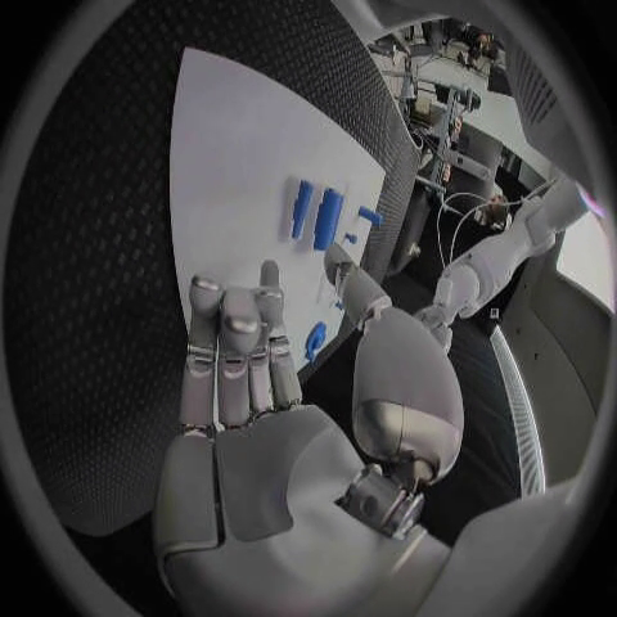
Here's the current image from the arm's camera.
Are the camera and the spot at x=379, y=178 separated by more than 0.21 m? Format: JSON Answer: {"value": true}
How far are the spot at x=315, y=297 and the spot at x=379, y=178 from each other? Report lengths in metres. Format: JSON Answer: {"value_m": 0.240}
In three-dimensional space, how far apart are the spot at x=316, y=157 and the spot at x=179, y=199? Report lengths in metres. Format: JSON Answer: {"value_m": 0.145}
